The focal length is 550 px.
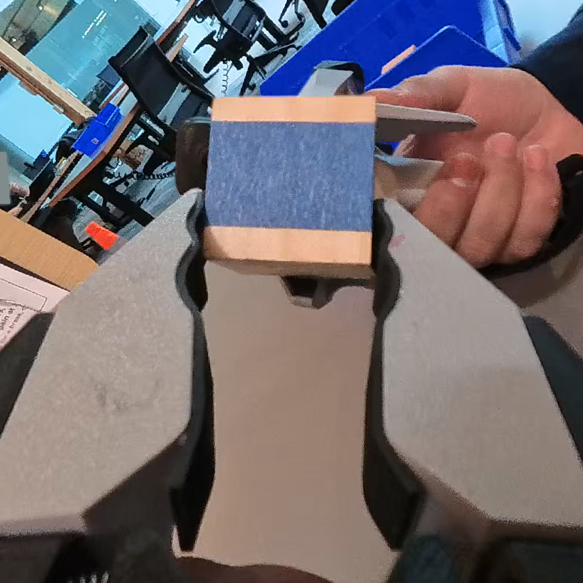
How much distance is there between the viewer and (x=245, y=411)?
1.481 ft

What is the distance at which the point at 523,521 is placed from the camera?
6.5 cm

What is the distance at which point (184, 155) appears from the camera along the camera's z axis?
291mm

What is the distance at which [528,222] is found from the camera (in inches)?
9.53

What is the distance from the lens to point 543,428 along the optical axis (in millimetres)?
76

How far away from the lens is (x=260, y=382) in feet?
1.507

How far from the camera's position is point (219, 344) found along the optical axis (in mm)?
554

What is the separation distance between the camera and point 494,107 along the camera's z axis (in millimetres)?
251

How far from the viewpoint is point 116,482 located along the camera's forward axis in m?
0.068
